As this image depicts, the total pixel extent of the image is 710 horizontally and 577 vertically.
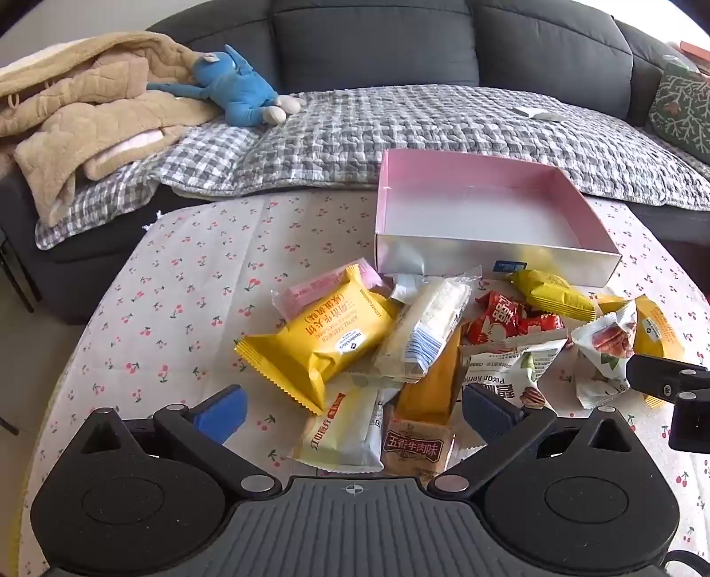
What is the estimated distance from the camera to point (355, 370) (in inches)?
9.44

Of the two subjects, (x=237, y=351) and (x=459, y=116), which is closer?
(x=237, y=351)

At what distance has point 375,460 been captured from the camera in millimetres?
173

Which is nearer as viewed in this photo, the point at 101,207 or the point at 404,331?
the point at 404,331

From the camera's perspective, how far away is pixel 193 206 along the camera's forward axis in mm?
462

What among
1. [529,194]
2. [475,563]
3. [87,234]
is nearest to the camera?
[475,563]

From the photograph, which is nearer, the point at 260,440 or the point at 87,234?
the point at 260,440

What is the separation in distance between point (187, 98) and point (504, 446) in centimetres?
92.7

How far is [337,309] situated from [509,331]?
0.412 feet

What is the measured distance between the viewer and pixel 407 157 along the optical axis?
405 millimetres

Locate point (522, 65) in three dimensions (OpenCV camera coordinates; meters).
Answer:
(0.477, -0.691, 0.670)

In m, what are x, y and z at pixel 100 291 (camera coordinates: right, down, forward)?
(-0.609, -0.037, 0.618)

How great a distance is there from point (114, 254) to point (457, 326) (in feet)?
2.198

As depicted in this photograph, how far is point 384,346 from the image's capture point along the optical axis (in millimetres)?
226

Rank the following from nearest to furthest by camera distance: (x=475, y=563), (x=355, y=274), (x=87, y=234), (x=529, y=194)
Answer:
1. (x=475, y=563)
2. (x=355, y=274)
3. (x=529, y=194)
4. (x=87, y=234)

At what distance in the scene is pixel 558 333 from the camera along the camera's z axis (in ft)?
0.617

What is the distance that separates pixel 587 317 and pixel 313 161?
1.305 ft

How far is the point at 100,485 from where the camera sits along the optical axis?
0.148 ft

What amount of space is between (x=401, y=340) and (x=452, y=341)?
4.7cm

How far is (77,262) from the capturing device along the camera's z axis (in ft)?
1.859

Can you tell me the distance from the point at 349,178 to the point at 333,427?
1.142 feet

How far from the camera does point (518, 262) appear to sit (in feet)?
0.901

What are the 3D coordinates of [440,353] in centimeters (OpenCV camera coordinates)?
(5.7, 3.1, 21.5)
